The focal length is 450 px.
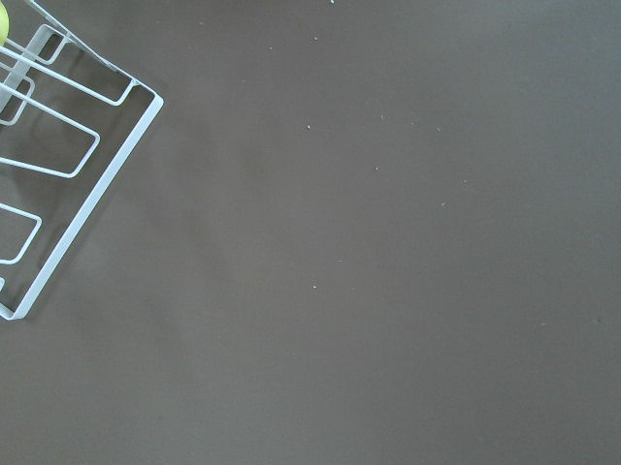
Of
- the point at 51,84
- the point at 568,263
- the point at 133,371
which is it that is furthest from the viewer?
the point at 51,84

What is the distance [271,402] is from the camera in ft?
1.168

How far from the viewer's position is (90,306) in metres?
0.377

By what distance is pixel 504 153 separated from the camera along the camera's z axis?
0.355m

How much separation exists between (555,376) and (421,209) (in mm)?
159

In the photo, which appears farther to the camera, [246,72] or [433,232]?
[246,72]

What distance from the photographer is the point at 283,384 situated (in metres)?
0.356

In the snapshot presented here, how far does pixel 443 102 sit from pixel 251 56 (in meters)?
0.164

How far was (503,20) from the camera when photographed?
0.364 metres

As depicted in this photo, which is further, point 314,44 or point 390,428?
point 314,44

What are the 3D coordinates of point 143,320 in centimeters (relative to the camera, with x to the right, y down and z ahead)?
(-13.8, 7.0, 37.2)

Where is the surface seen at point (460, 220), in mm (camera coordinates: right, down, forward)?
(117, -12, 354)

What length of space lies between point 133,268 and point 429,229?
0.801 feet

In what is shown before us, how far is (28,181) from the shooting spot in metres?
0.392

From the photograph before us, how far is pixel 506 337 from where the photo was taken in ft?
1.125

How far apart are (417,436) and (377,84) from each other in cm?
27.9

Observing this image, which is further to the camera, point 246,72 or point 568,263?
point 246,72

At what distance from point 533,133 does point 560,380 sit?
0.190m

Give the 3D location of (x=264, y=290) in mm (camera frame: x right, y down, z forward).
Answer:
(-38, 44, 364)

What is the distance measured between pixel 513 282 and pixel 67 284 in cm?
36.3

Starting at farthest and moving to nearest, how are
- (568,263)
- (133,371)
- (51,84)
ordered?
(51,84) > (133,371) > (568,263)

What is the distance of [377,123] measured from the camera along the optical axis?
36.7cm

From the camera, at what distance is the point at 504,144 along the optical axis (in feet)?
1.166
